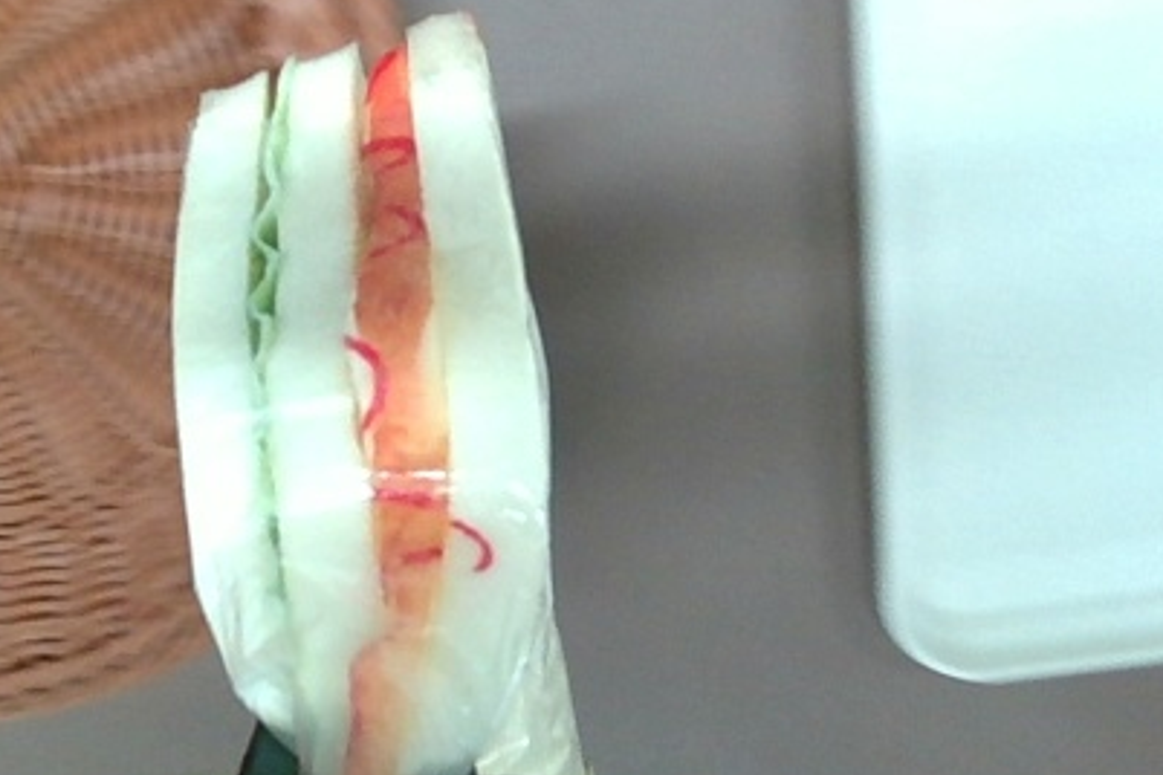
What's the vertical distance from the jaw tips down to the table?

18.1cm

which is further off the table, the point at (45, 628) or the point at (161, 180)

The point at (45, 628)

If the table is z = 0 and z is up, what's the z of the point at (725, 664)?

0.0cm

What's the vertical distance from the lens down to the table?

32.0cm

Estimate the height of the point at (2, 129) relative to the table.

1.6cm

